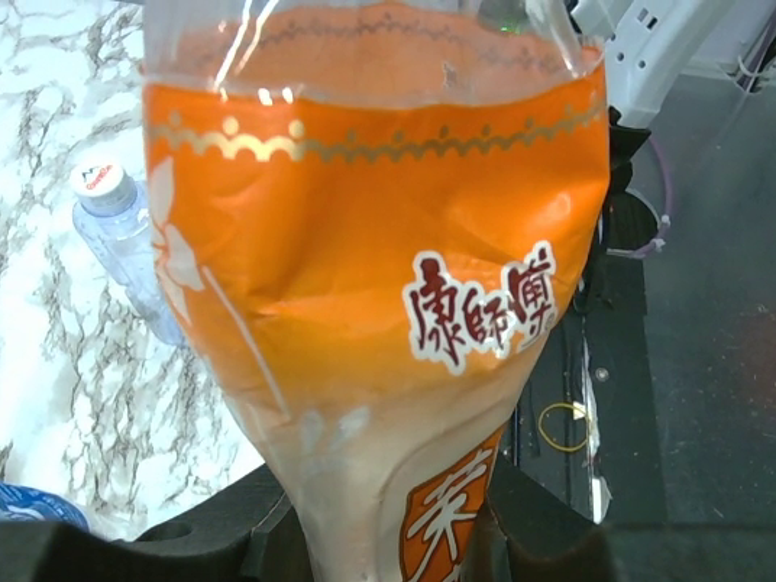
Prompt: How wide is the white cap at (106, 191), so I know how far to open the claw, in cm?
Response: ~3.1 cm

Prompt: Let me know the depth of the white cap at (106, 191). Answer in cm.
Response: ~33.9 cm

